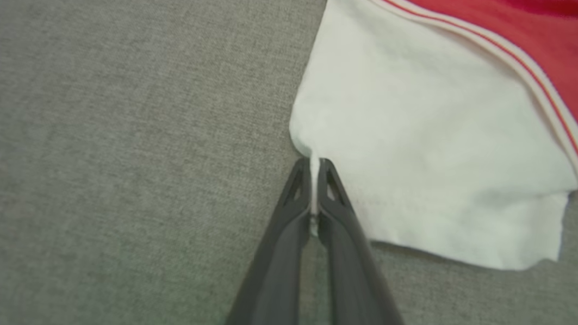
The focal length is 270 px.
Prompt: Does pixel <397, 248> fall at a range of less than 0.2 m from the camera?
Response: yes

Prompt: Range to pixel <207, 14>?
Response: around 0.120 m

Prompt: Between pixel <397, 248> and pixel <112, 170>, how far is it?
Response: around 0.106 m

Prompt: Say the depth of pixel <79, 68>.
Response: around 0.105 m

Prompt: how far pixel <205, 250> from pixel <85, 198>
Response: around 0.044 m

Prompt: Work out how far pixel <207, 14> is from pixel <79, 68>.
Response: around 0.057 m

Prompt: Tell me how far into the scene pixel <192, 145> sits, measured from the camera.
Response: around 0.099 m

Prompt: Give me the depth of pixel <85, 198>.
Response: around 0.092 m

